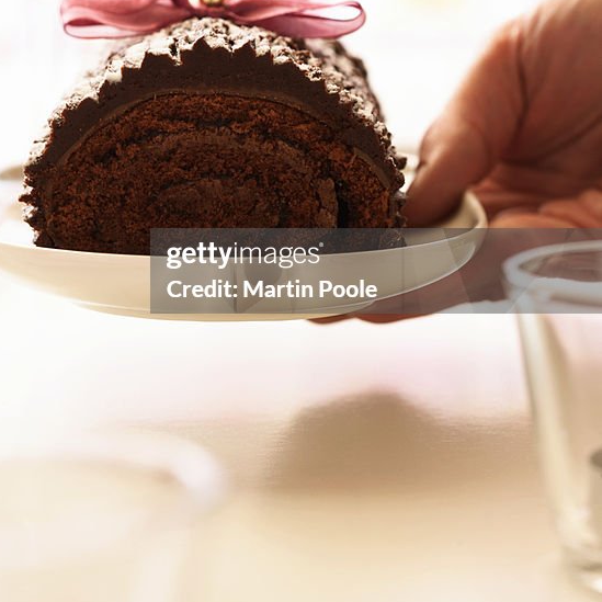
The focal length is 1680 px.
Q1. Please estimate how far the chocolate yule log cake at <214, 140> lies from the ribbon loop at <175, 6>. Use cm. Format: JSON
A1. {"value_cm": 9.6}

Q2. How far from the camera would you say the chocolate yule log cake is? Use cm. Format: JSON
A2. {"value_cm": 62.7}

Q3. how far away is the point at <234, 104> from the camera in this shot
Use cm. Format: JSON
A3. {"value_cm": 62.3}

